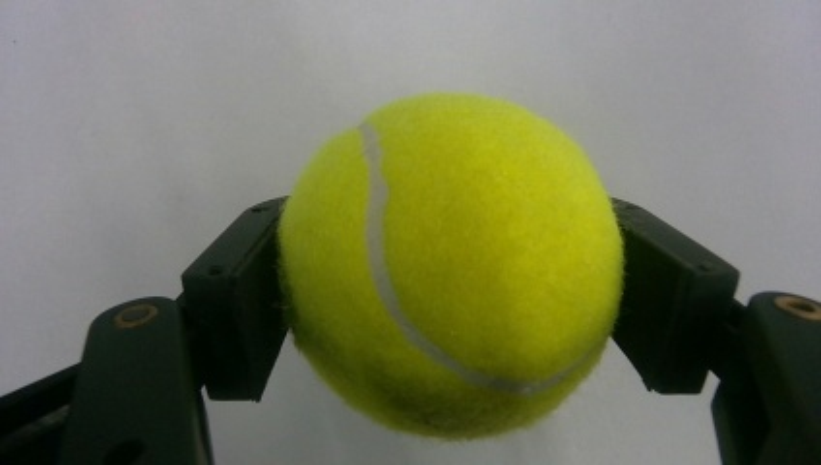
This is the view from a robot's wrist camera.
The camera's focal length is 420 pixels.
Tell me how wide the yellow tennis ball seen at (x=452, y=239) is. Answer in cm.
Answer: 6.3 centimeters
